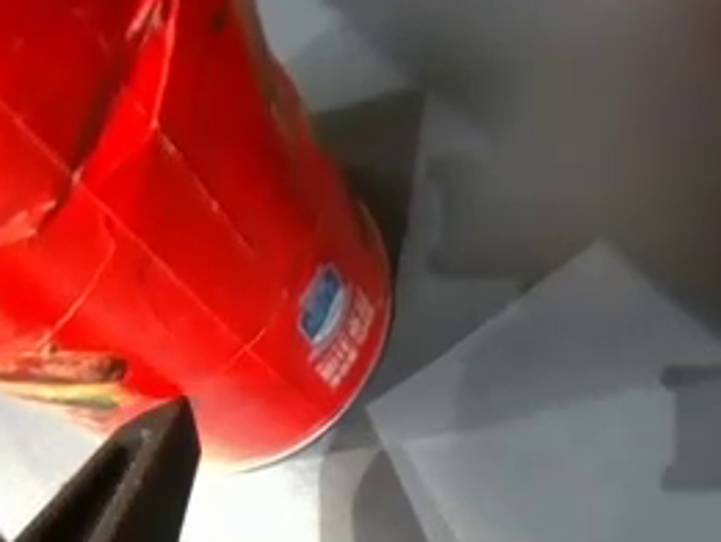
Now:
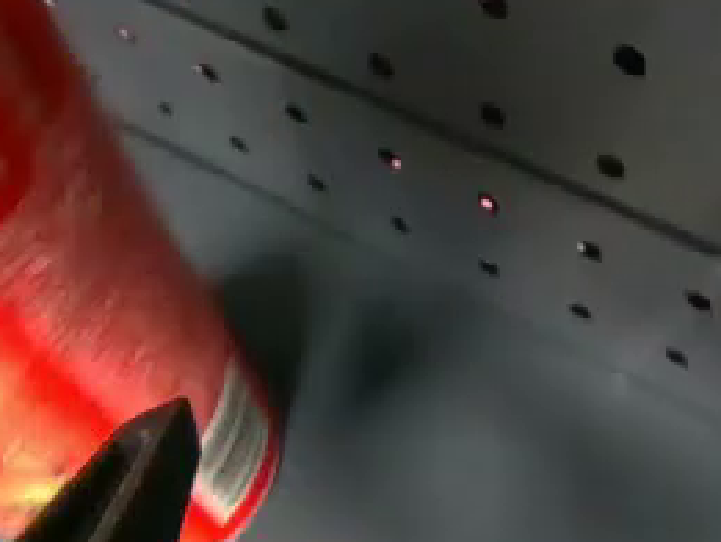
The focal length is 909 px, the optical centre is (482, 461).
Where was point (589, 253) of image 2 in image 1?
out of view
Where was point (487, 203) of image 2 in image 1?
out of view
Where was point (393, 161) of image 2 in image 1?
out of view
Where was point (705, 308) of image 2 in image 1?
out of view
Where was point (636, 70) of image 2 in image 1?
out of view
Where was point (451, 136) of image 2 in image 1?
out of view
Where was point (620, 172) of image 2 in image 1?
out of view
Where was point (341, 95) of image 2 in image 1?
out of view
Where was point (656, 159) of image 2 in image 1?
out of view
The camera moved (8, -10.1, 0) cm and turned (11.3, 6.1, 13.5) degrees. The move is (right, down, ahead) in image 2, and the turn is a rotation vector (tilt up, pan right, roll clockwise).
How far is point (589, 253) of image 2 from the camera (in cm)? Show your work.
Same point in image 1: out of view, so can't triangulate
Depth by eye ≈ 19.7 cm
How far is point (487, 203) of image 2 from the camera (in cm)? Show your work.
Same point in image 1: out of view, so can't triangulate
Depth by eye ≈ 20.2 cm
